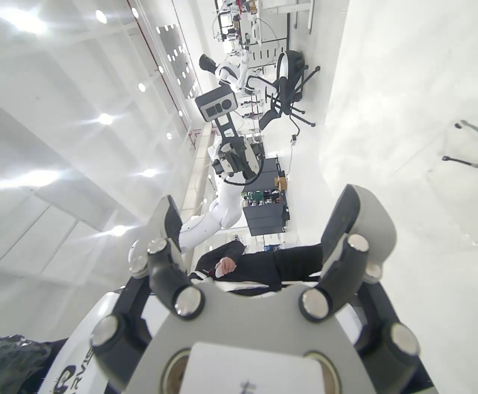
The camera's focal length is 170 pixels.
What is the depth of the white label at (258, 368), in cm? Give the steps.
Physical size ≈ 3.7 cm
Opposite edges: (186, 368), (321, 368)
Size in pixels = 321 − 186 = 135 px
Distance = focal length × physical size / size in pixels = 170 × 3.7 / 135 = 4.7 cm
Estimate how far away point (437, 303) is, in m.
0.198
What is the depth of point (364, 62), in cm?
27.3
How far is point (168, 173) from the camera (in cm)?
548.8
